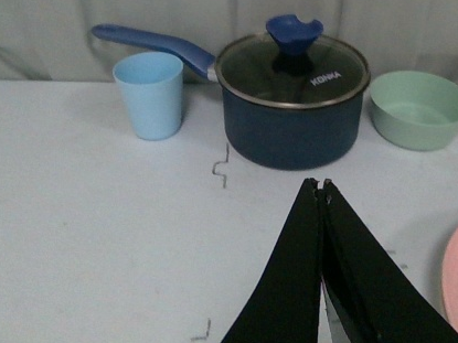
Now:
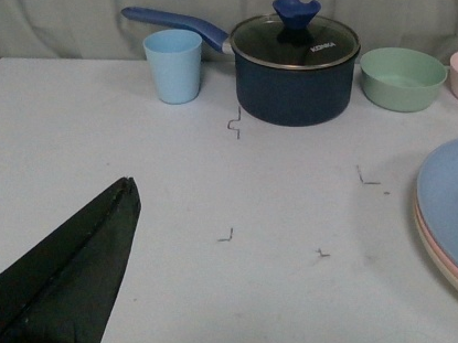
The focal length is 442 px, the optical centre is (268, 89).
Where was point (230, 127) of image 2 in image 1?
[215, 172]
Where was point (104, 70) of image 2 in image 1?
[75, 94]
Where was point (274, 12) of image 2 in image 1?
[268, 34]
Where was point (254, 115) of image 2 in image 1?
[244, 156]
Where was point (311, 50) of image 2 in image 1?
[312, 82]
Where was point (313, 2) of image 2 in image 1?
[315, 23]
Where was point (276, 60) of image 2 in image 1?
[270, 96]
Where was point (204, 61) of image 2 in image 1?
[189, 85]
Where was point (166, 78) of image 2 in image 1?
[140, 112]
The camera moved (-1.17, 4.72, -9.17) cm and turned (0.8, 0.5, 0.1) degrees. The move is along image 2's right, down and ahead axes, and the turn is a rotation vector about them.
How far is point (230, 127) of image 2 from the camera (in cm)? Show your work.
Same point in image 1: (215, 172)
Lens distortion: small
Without the rotation = (215, 172) rotated by (-0.8, -0.5, -0.1) degrees = (211, 179)
Shift in y = 179 - 127 = 52 px
Pixels from centre = 179 - 89 = 90 px
Depth = (focal length × move down - pixels from centre × move ahead) / shift = (442 × 4.72 - 90 × (-9.17)) / 52 = (2086.24 - (-825.3)) / 52 = 2911.54 / 52 = 56.0 cm
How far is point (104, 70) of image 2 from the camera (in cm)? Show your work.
Same point in image 1: (75, 94)
Lens distortion: small
Without the rotation = (75, 94) rotated by (-0.8, -0.5, -0.1) degrees = (70, 101)
Shift in x = 70 - 104 = -34 px
Pixels from centre = 70 - 268 = -198 px
Depth = (focal length × move right - pixels from centre × move ahead) / shift = (442 × (-1.17) - (-198) × (-9.17)) / (-34) = (-517.14 - 1815.66) / (-34) = -2332.8 / (-34) = 68.6 cm
